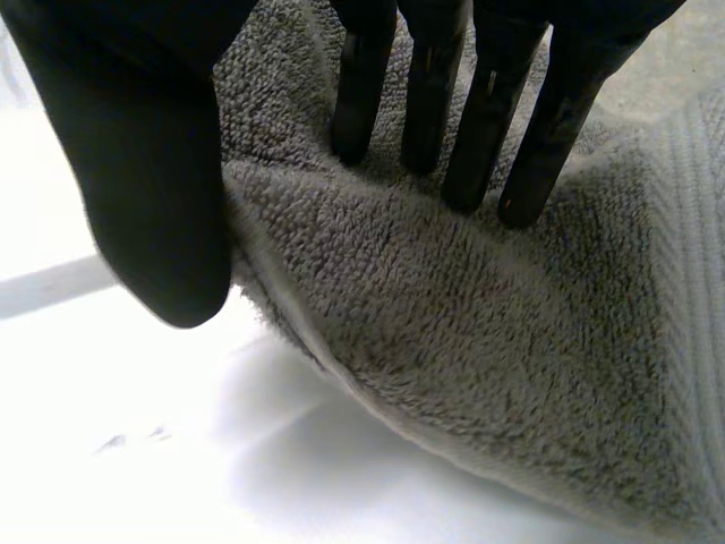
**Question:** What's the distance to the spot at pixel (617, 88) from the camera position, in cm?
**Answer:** approx. 60.0cm

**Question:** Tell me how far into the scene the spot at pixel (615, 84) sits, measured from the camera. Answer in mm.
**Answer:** approx. 599mm

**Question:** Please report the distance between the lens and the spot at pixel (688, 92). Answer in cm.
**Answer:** approx. 54.4cm

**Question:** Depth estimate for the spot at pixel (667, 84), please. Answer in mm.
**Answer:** approx. 557mm

